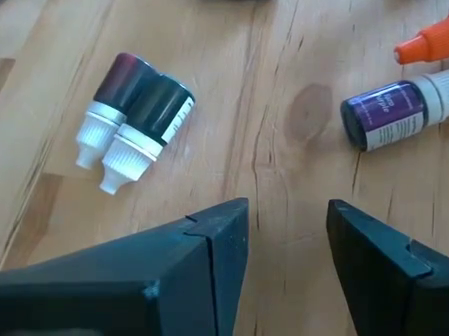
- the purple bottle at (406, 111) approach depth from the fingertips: 0.010 m
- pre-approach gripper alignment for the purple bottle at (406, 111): right 0.037 m / up 0.032 m
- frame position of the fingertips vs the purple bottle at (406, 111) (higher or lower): lower
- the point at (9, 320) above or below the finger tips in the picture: below
